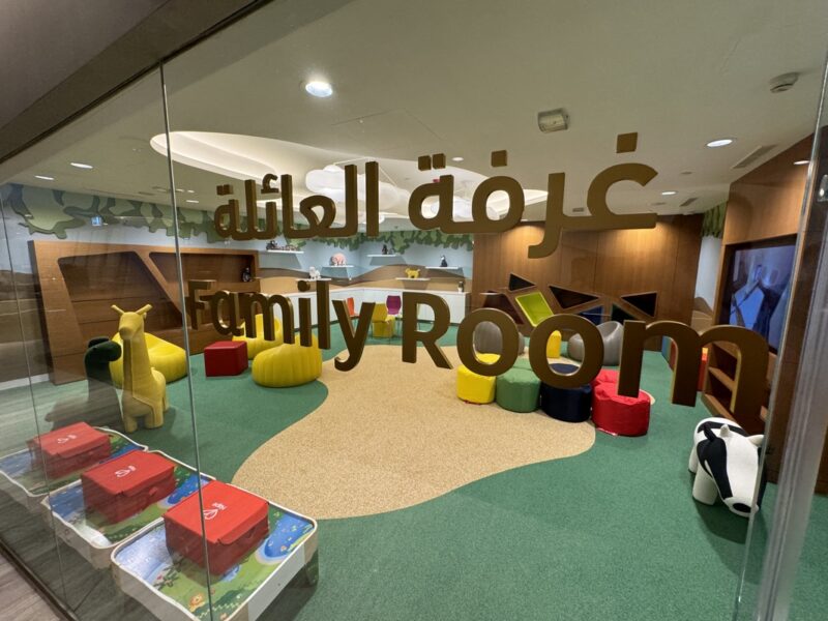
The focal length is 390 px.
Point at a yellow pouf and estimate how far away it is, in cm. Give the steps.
Pixel: (157, 359)
Edge pixels: (110, 362), (186, 357)
Span in pixels = sqrt((186 - 110)^2 + (362 - 357)^2) = 76 px
Physical span: about 63.4 cm
Depth = focal length * physical span / span in pixels = 390 * 63.4 / 76 = 325.3 cm
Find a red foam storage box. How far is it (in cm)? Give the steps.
Pixel: (219, 526)
Edge pixels: (167, 537), (266, 514)
Span in pixels = sqrt((266 - 167)^2 + (537 - 514)^2) = 102 px
Physical span: about 40.1 cm
Depth = focal length * physical span / span in pixels = 390 * 40.1 / 102 = 153.3 cm
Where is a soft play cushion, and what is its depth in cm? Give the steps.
Pixel: (288, 365)
Edge pixels: (252, 373), (321, 357)
Span in pixels = sqrt((321 - 252)^2 + (373 - 357)^2) = 71 px
Physical span: about 65.9 cm
Depth = focal length * physical span / span in pixels = 390 * 65.9 / 71 = 362.0 cm
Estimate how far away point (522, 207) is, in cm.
119.5
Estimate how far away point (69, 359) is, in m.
2.35
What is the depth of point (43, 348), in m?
2.28
